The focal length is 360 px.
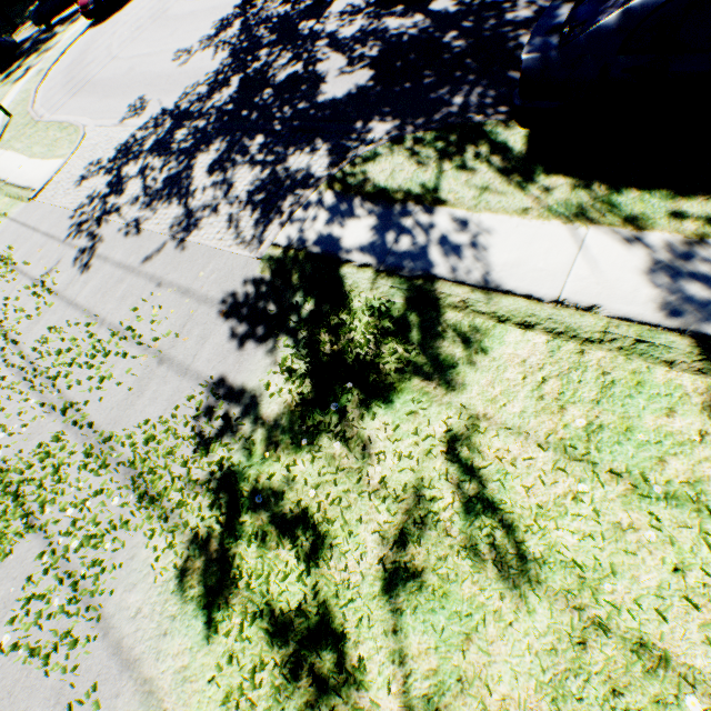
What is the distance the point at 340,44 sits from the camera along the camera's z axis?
8852 millimetres

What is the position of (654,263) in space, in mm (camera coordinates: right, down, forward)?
(3089, -946, 3668)

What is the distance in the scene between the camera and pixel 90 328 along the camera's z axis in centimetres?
658

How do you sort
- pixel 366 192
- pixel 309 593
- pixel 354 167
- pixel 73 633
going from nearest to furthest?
pixel 309 593 < pixel 73 633 < pixel 366 192 < pixel 354 167

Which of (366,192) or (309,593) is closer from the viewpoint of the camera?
(309,593)

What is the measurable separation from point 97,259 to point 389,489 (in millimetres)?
8044

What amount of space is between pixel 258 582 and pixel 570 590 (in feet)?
8.90

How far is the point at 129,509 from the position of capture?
14.6 ft

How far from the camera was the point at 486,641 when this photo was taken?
2787 millimetres

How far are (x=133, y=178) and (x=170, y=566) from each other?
362 inches

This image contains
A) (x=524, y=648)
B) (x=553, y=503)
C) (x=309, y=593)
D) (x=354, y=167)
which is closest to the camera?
(x=524, y=648)

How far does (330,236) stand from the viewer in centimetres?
549

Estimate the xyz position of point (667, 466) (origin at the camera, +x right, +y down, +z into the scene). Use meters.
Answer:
(2.58, 0.92, 2.94)

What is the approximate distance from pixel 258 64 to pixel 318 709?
13.4 m

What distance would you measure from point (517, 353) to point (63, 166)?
14.3m

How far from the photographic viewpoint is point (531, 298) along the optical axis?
3930 millimetres

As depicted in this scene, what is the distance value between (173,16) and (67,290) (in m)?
16.5

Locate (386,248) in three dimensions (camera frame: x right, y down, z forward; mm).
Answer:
(428, -1503, 4984)

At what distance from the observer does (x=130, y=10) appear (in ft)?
66.0

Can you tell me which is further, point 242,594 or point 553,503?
point 242,594

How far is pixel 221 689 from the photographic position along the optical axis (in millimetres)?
3215

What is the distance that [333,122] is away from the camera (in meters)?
7.19
